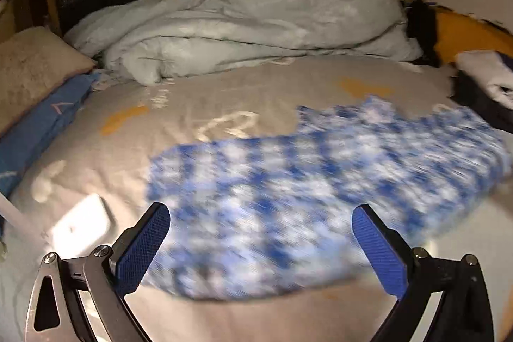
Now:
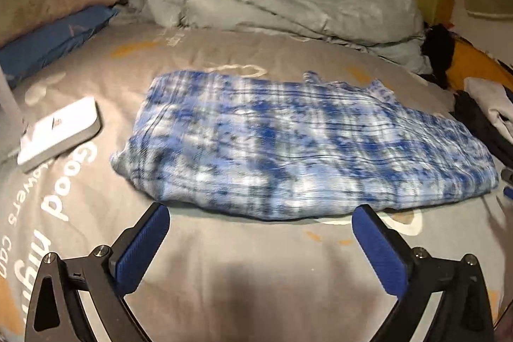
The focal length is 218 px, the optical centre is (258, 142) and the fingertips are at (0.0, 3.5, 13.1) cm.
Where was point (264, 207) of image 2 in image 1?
[279, 292]
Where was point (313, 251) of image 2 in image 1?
[334, 313]
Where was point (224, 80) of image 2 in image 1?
[216, 150]
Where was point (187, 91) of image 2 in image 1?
[183, 175]
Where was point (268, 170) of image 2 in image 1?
[276, 253]
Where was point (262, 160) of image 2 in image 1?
[268, 244]
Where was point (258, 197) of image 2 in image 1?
[272, 284]
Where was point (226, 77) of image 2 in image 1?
[217, 144]
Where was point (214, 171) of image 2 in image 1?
[225, 273]
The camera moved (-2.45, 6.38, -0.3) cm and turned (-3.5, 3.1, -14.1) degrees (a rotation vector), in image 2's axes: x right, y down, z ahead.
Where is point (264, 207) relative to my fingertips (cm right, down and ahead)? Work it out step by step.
Same point in image 1: (279, 292)
Lens distortion: too large to triangulate
Depth by eye ~ 16.2 cm
Right of the camera ~ 0.4 cm
Down from the camera ~ 5.0 cm
Offset = (right, down, depth) - fingertips = (0.4, 5.0, 16.2) - (0.0, 3.5, 13.1) = (0.4, 1.5, 3.1) cm
Between the fingers? no
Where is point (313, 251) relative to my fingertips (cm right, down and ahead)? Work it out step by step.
Same point in image 1: (334, 313)
Lens distortion: too large to triangulate
Depth by eye ~ 15.1 cm
Right of the camera ~ 4.3 cm
Down from the camera ~ 8.6 cm
Offset = (right, down, depth) - fingertips = (4.3, 8.6, 15.1) - (0.0, 3.5, 13.1) = (4.3, 5.1, 2.0) cm
Between the fingers? no
